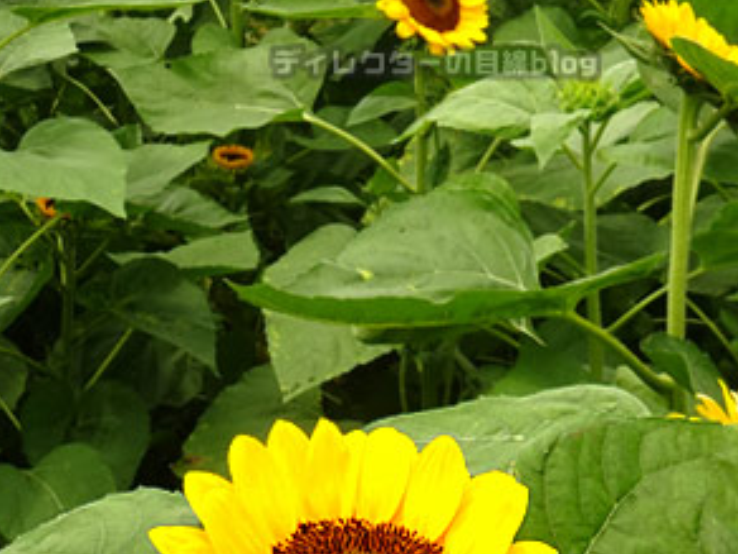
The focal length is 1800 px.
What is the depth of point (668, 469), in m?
0.70
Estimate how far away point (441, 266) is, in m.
0.99
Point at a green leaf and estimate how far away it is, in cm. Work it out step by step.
Pixel: (433, 266)
Edges: (236, 287), (655, 256)
Span in pixels = sqrt((655 - 236)^2 + (287 - 256)^2) = 420 px
Actual span ≈ 23.3 cm
Depth = focal length * actual span / span in pixels = 1800 * 23.3 / 420 = 99.9 cm
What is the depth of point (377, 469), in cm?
68.2
